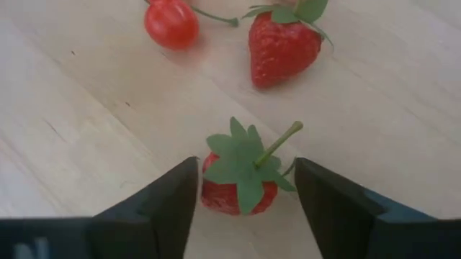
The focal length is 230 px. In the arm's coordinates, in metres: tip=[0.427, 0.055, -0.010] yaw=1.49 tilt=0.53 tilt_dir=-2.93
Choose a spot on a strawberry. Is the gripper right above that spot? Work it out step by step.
Strawberry: pixel (243, 180)
Going straight down, the gripper lands at: (252, 168)
Error right in the picture ≈ -0.003 m
Error up in the picture ≈ -0.004 m
Picture right, in the arm's axes = (cos(yaw), sin(yaw)) = (cos(1.49), sin(1.49)) = (0.081, 0.997)
Picture up, in the arm's axes = (-sin(yaw), cos(yaw)) = (-0.997, 0.081)
Move = error right * picture right + error up * picture up = -0.003 * (0.081, 0.997) + (-0.004) * (-0.997, 0.081) = (0.004, -0.003) m
Target = tip + move = (0.427, 0.055) + (0.004, -0.003) = (0.431, 0.052) m
Distance to move = sqrt(0.004^2 + (-0.003)^2) = 0.005 m
Lined up (within 0.02 m)? 0.005 < 0.02, so yes
